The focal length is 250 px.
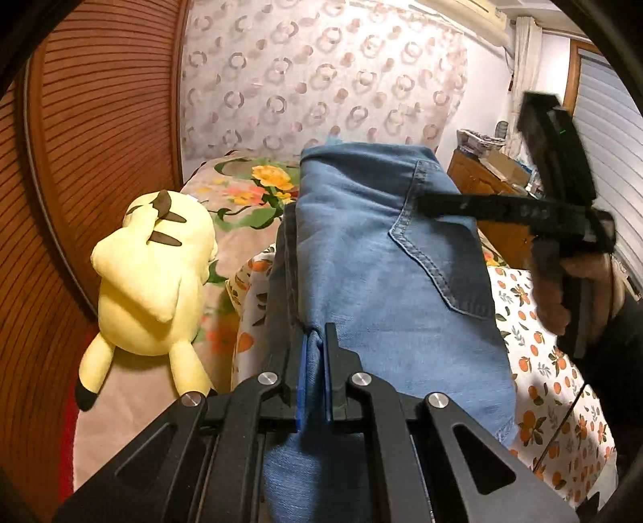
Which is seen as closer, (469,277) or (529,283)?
(469,277)

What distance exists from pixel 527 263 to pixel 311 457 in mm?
1598

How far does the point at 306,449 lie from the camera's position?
0.266 feet

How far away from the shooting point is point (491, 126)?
1.503m

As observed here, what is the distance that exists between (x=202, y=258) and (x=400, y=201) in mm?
428

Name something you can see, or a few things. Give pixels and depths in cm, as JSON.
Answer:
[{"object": "wooden dresser", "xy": [482, 181], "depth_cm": 144.3}, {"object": "yellow plush toy", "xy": [152, 274], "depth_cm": 32.1}]

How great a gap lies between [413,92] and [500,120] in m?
0.943

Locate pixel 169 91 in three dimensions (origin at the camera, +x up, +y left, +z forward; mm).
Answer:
(639, 516, 606)

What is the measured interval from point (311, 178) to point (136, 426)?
0.425 meters

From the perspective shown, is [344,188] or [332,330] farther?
[344,188]

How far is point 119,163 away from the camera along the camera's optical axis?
46.2cm

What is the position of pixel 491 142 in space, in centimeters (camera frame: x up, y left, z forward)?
(97.8, -134.6, 135.4)

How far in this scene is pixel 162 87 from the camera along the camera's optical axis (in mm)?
550

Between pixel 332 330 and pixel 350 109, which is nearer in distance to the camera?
pixel 332 330

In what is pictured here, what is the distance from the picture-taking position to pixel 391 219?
0.176m

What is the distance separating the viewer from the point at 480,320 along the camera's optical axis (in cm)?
14.1

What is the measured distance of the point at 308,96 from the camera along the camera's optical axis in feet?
4.574

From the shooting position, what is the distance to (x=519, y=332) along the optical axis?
0.235 meters
